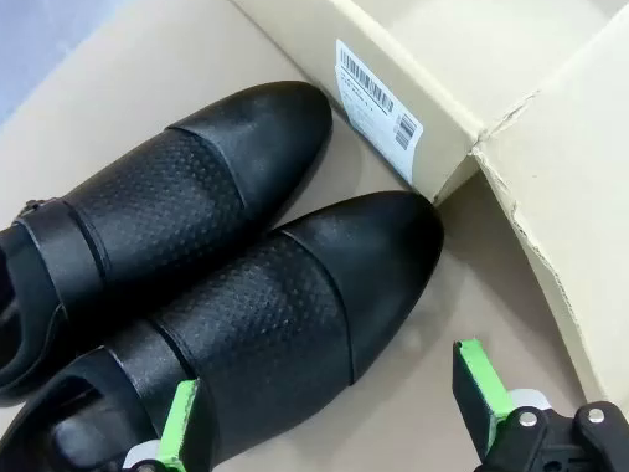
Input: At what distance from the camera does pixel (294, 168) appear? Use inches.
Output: 9.1 in, roughly.
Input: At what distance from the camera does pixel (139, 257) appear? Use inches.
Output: 7.6 in, roughly.
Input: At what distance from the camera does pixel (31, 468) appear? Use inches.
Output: 6.7 in, roughly.
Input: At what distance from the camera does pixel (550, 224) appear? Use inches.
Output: 5.4 in, roughly.
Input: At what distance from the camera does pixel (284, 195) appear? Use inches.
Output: 9.2 in, roughly.
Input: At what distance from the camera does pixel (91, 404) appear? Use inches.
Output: 6.7 in, roughly.
